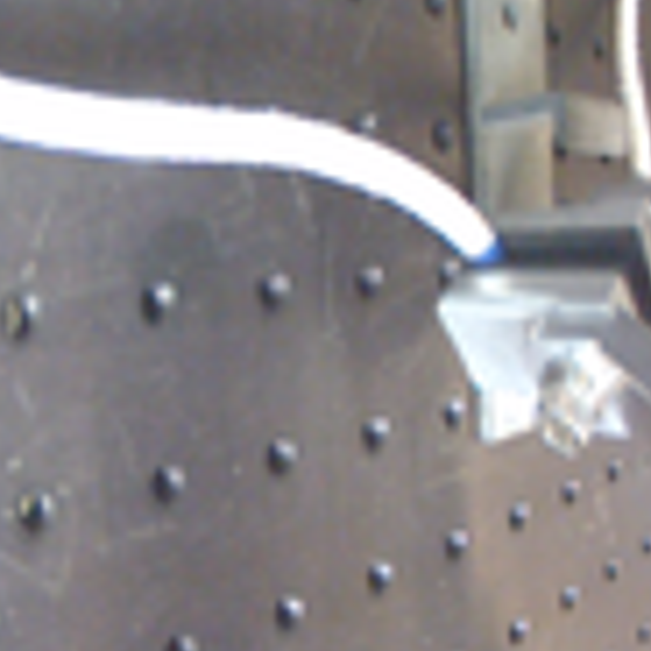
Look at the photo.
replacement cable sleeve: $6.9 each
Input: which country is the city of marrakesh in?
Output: morocco
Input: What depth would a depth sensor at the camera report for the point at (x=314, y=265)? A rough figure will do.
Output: Approximately 15 cm.
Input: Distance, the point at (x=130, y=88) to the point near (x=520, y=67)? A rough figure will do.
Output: Approximately 11 cm.
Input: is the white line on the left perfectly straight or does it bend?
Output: it bends, curving downward toward the right.
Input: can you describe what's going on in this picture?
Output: a thick white cable runs in from the left and curves down to a dark and silvery metal piece on the right. behind it is a scuffed grey-brown metal panel covered in rows of holes. the image is fairly blurry.
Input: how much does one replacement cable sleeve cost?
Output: one replacement cable sleeve costs $6.9.
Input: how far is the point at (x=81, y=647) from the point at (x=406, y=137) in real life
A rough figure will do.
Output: Approximately 11 cm.
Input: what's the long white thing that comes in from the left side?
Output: it looks like a thick white cable or tube.
